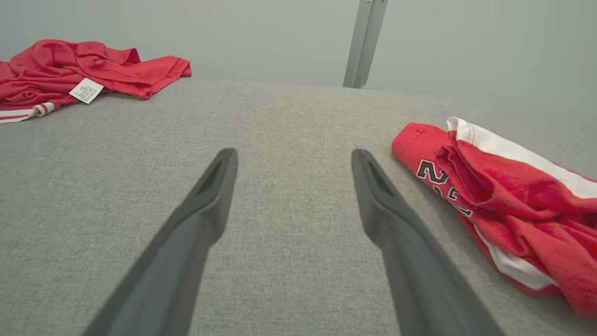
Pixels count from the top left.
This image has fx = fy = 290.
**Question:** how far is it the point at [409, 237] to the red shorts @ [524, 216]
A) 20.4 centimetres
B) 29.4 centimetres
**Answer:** A) 20.4 centimetres

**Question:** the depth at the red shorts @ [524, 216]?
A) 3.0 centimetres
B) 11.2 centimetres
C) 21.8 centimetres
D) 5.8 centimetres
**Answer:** C) 21.8 centimetres

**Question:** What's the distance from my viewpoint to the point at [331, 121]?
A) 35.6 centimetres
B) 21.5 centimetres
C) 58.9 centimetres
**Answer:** A) 35.6 centimetres

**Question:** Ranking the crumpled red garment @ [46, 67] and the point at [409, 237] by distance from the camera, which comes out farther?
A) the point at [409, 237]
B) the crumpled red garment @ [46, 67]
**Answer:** B) the crumpled red garment @ [46, 67]

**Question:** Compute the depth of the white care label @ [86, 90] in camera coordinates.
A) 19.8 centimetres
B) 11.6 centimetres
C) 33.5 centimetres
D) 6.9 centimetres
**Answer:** C) 33.5 centimetres

